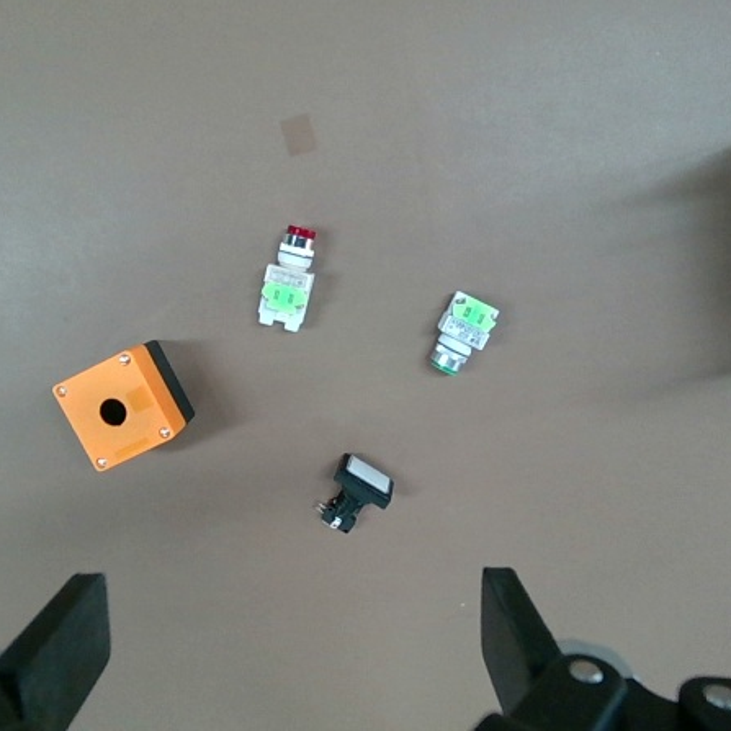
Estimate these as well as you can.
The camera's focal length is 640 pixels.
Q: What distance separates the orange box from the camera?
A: 488 millimetres.
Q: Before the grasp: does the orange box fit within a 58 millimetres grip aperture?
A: No.
